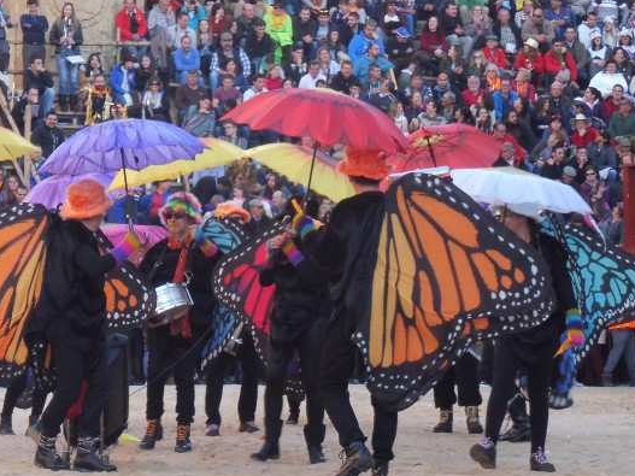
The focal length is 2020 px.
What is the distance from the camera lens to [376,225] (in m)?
11.3

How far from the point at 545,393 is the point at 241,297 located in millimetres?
2116

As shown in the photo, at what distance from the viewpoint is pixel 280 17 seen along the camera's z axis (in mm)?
29538

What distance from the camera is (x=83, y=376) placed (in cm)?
1247

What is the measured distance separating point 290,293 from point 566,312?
1774mm

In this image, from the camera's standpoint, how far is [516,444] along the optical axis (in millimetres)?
14645

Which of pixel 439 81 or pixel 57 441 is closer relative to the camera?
pixel 57 441

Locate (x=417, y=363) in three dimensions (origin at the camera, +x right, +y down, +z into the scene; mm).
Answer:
(551, 691, 11200)

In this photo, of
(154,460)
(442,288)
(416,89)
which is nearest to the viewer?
(442,288)

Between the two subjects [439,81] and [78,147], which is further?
[439,81]

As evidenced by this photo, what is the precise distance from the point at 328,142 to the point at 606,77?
18.7 m

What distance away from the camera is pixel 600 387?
21.8m

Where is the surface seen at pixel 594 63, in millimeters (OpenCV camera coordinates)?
(4157, -2621, 30331)

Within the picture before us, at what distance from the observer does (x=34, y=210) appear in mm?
12473

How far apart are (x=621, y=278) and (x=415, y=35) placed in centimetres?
1728

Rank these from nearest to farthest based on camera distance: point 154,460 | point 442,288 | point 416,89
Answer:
point 442,288, point 154,460, point 416,89

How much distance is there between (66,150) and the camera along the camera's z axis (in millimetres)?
14605

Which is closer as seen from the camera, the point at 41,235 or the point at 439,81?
the point at 41,235

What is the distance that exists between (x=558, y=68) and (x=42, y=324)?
1833cm

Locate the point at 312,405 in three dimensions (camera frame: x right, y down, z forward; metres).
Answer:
(-0.03, 1.08, 13.09)

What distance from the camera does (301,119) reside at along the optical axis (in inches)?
456

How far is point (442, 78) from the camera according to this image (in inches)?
1114

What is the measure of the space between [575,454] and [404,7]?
56.5 feet
